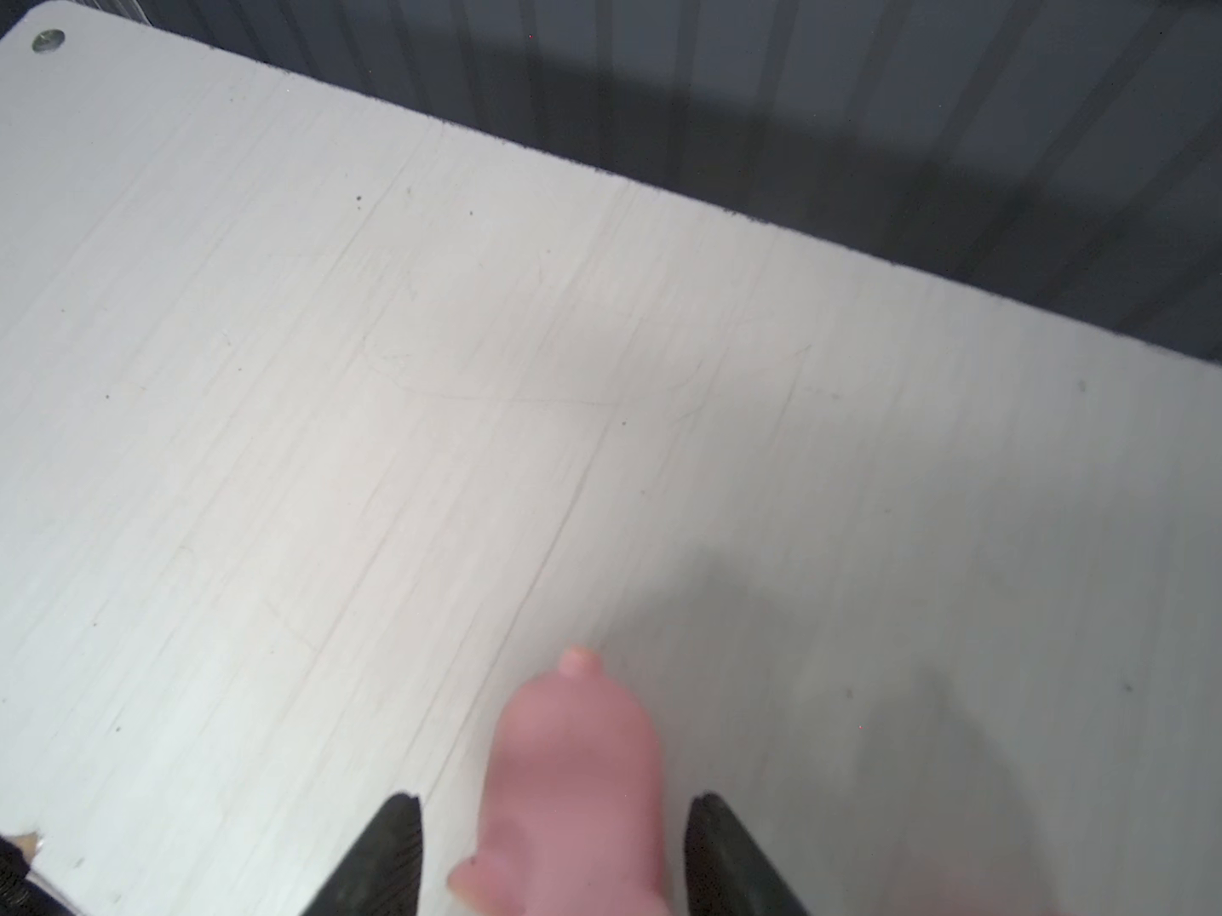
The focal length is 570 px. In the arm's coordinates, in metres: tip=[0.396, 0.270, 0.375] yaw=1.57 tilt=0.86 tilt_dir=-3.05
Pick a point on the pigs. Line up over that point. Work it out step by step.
Pigs: pixel (576, 822)
Going straight down, the gripper lands at: (548, 825)
Error right in the picture ≈ 0.005 m
Error up in the picture ≈ 0.001 m
Picture right, in the arm's axes = (cos(yaw), sin(yaw)) = (cos(1.57), sin(1.57)) = (0.001, 1.000)
Picture up, in the arm's axes = (-sin(yaw), cos(yaw)) = (-1.000, 0.001)
Move = error right × picture right + error up × picture up = 0.005 × (0.001, 1.000) + 0.001 × (-1.000, 0.001) = (-0.001, 0.005) m
Target = tip + move = (0.396, 0.270) + (-0.001, 0.005) = (0.395, 0.275) m
Length of the move = √((-0.001)² + 0.005²) = 0.005 m
Already lined up (within 0.02 m)? 0.005 < 0.02, so yes
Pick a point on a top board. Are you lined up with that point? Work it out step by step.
Top board: pixel (387, 354)
Going straight down, the gripper lands at: (548, 825)
Error right in the picture ≈ -0.042 m
Error up in the picture ≈ 0.099 m
Picture right, in the arm's axes = (cos(yaw), sin(yaw)) = (cos(1.57), sin(1.57)) = (0.001, 1.000)
Picture up, in the arm's axes = (-sin(yaw), cos(yaw)) = (-1.000, 0.001)
Move = error right × picture right + error up × picture up = -0.042 × (0.001, 1.000) + 0.099 × (-1.000, 0.001) = (-0.099, -0.042) m
Target = tip + move = (0.396, 0.270) + (-0.099, -0.042) = (0.297, 0.228) m
Length of the move = √((-0.099)² + (-0.042)²) = 0.108 m
Lined up (within 0.02 m)? 0.108 ≥ 0.02, so no
